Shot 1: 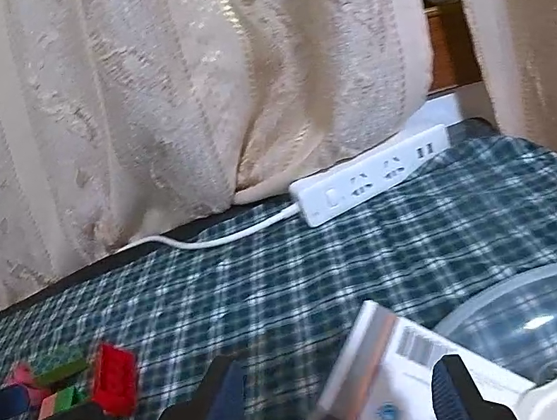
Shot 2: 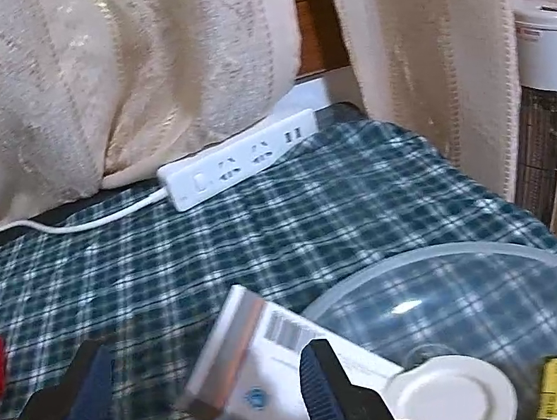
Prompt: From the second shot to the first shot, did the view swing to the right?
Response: no

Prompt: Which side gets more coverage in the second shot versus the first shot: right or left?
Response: right

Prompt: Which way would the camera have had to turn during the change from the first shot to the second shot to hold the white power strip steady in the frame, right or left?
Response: left

